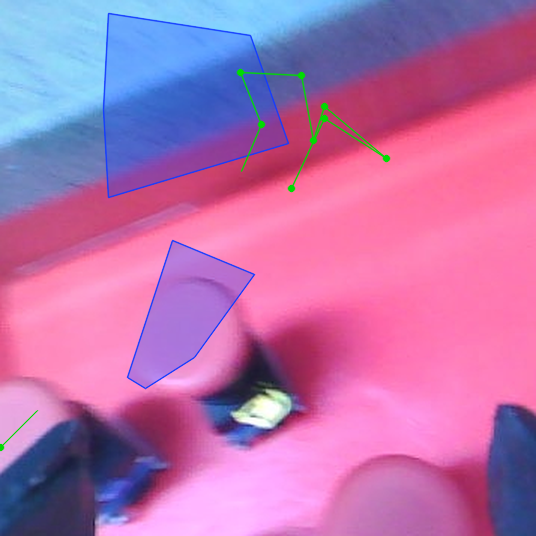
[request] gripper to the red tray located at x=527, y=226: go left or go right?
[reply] right
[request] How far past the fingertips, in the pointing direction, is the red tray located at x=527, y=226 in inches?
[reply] approximately 7.2 inches
